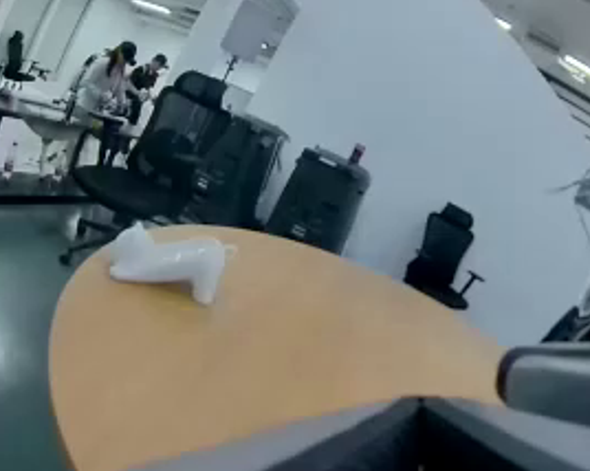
The spot at pixel (586, 249) is how far from the camera? In meters, please. Digits only.
2.04
What depth would a depth sensor at the camera report for the spot at pixel (478, 14)? In meters, please. Digits only.
2.20
distance camera the spot at pixel (423, 86)
In meters, please. Digits only.
2.40
What's the distance to the spot at pixel (507, 71) from the camera position? In meters, please. Digits only.
2.16
Need depth of the spot at pixel (456, 40) from the camera. In meters, please. Digits only.
2.28
In the actual world, the spot at pixel (423, 86) is how far from the spot at pixel (326, 122)? In meters, please. Digits only.
0.84
Give me the depth of the spot at pixel (326, 122). In meters, please. Digits only.
2.68
